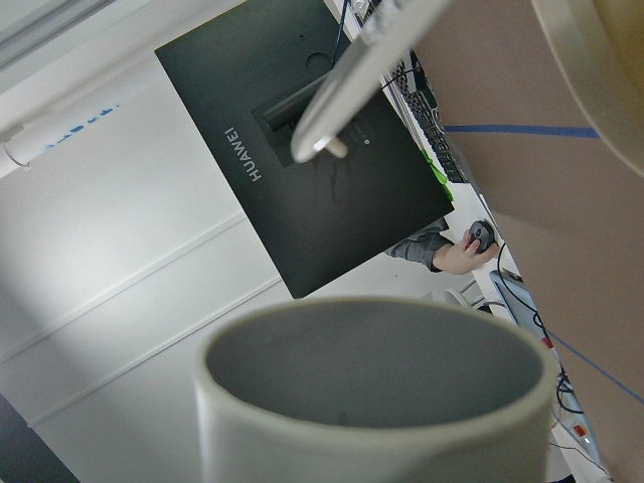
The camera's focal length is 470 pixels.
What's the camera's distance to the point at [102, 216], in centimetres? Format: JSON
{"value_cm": 250.8}

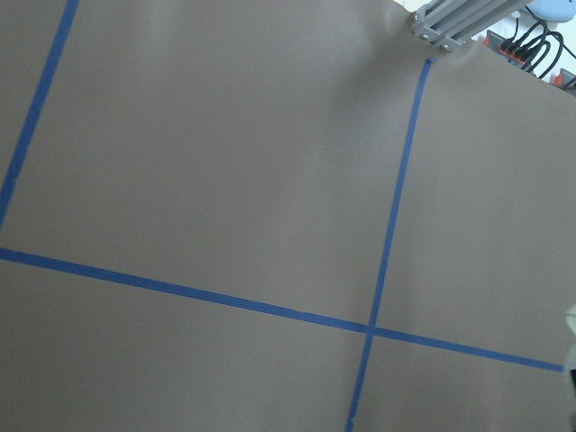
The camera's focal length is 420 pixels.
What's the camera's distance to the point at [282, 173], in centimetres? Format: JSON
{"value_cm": 46.6}

